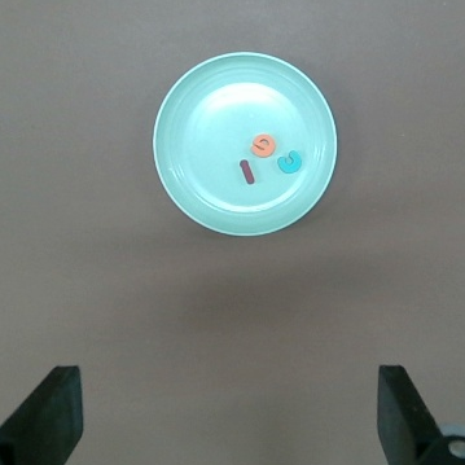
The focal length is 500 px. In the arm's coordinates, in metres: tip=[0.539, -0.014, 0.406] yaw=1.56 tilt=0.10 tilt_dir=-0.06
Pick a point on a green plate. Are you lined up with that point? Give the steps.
Green plate: pixel (240, 188)
Going straight down, the gripper lands at: (255, 175)
Error right in the image ~ -0.018 m
Error up in the image ~ -0.014 m
Image right, in the arm's axes = (cos(yaw), sin(yaw)) = (cos(1.56), sin(1.56)) = (0.011, 1.000)
Image up, in the arm's axes = (-sin(yaw), cos(yaw)) = (-1.000, 0.011)
Move = error right * image right + error up * image up = -0.018 * (0.011, 1.000) + (-0.014) * (-1.000, 0.011) = (0.014, -0.018) m
Goal = tip + move = (0.539, -0.014) + (0.014, -0.018) = (0.553, -0.032) m
Distance to move = sqrt(0.014**2 + (-0.018)**2) = 0.023 m
Lined up (within 0.02 m)? 0.023 >= 0.02, so no
